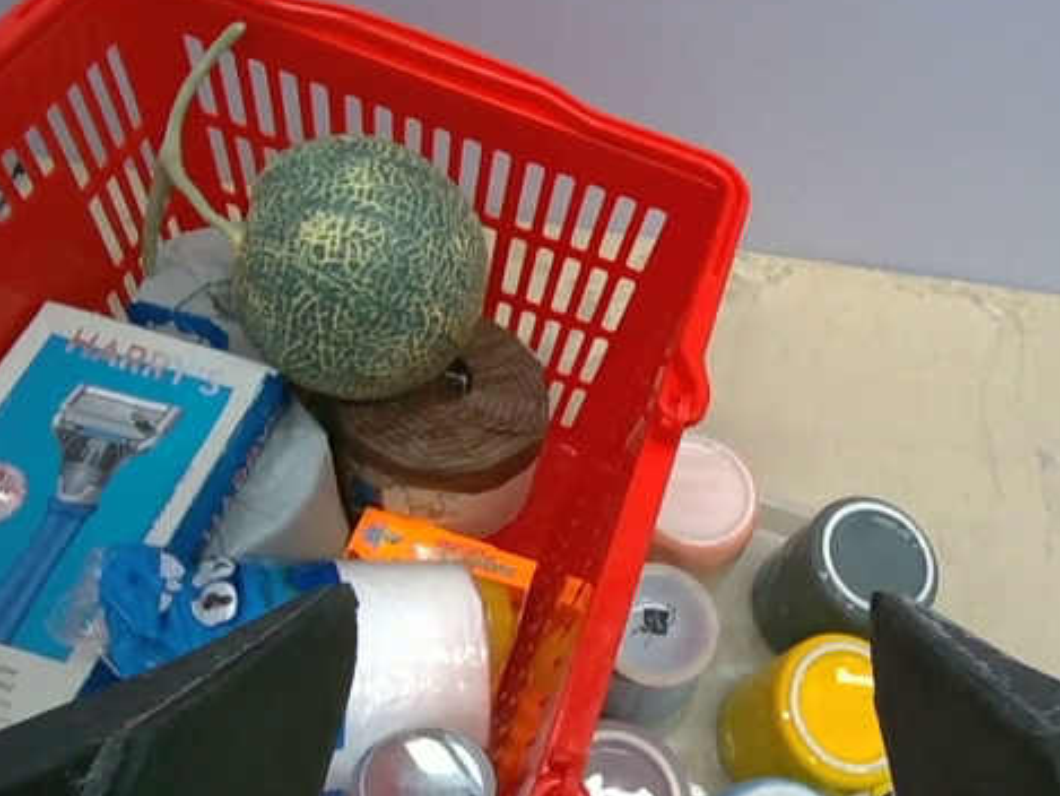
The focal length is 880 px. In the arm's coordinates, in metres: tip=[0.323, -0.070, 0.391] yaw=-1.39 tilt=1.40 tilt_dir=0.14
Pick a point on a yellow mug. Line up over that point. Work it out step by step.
Yellow mug: at (796, 722)
Where the gripper would land: (525, 785)
Offset right in the picture ~ 0.149 m
Offset up in the picture ~ 0.067 m
Picture right, in the arm's axes = (cos(yaw), sin(yaw)) = (cos(-1.39), sin(-1.39)) = (0.180, -0.984)
Picture up, in the arm's axes = (-sin(yaw), cos(yaw)) = (0.984, 0.180)
Move = offset right * picture right + offset up * picture up = 0.149 * (0.180, -0.984) + 0.067 * (0.984, 0.180) = (0.093, -0.135) m
Target = tip + move = (0.323, -0.070) + (0.093, -0.135) = (0.416, -0.205) m
Distance to move = sqrt(0.093**2 + (-0.135)**2) = 0.164 m
Lined up before the move (within 0.02 m)? 0.164 >= 0.02, so no
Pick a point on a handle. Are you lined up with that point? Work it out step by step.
Handle: at (3, 609)
Where the gripper would land: (525, 785)
Offset right in the picture ~ -0.201 m
Offset up in the picture ~ 0.075 m
Picture right, in the arm's axes = (cos(yaw), sin(yaw)) = (cos(-1.39), sin(-1.39)) = (0.180, -0.984)
Picture up, in the arm's axes = (-sin(yaw), cos(yaw)) = (0.984, 0.180)
Move = offset right * picture right + offset up * picture up = -0.201 * (0.180, -0.984) + 0.075 * (0.984, 0.180) = (0.038, 0.211) m
Target = tip + move = (0.323, -0.070) + (0.038, 0.211) = (0.361, 0.141) m
Distance to move = sqrt(0.038**2 + 0.211**2) = 0.214 m
Lined up (within 0.02 m)? 0.214 >= 0.02, so no
